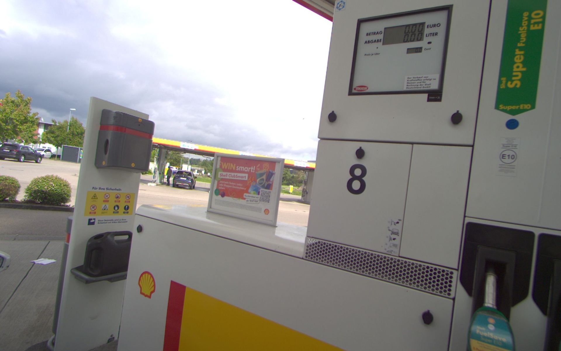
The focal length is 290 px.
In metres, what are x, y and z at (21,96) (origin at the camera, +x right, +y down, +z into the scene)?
(-29.83, -9.54, 33.08)

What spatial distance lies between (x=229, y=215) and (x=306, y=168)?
17933 millimetres

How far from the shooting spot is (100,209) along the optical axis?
10007 millimetres

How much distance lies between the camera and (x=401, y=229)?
17680 millimetres

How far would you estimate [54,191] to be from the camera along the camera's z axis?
26.2 ft

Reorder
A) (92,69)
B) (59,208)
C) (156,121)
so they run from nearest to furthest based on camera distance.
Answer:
(92,69) → (156,121) → (59,208)

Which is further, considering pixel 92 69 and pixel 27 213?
pixel 27 213

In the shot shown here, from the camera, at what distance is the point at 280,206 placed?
22349 mm

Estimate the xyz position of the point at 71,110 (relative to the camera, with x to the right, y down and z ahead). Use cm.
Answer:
(-3414, -1136, 4679)

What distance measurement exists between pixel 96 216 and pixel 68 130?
49.5 m

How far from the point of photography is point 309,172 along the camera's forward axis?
30028mm

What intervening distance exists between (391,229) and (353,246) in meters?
2.54

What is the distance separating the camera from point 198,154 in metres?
29.5

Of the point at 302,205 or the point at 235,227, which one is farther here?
the point at 302,205

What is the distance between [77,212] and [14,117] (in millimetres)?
35105

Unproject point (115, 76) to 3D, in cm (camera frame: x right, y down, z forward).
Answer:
(-114, -71, 198)

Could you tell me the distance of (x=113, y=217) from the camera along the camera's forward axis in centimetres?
805

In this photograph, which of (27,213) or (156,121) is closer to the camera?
(156,121)

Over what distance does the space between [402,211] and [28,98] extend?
43.3 metres

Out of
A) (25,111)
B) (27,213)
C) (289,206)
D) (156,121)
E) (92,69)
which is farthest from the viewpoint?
(25,111)

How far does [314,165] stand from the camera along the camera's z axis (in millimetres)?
26100

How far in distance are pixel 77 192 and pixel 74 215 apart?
7.45 m

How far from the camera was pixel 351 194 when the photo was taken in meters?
26.4
